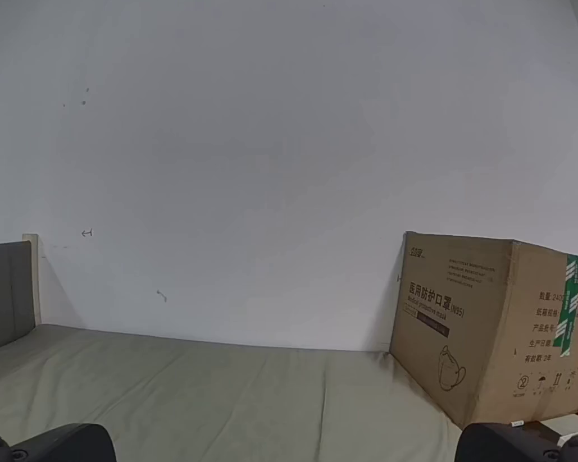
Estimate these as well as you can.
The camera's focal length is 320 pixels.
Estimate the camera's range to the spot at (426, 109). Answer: The spot at (426, 109) sits about 47.3 in away.
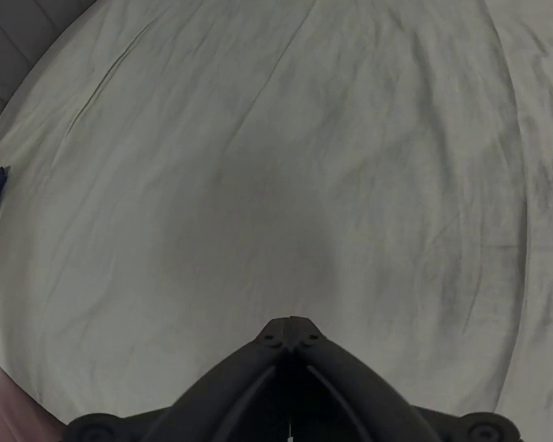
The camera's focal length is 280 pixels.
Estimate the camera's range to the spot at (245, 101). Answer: The spot at (245, 101) sits about 8.9 in away.
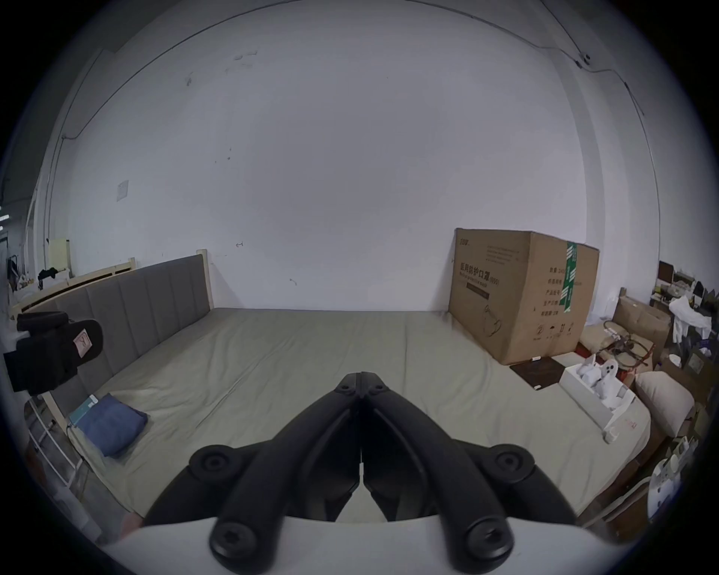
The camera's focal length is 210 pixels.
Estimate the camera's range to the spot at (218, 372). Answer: The spot at (218, 372) sits about 22.6 in away.
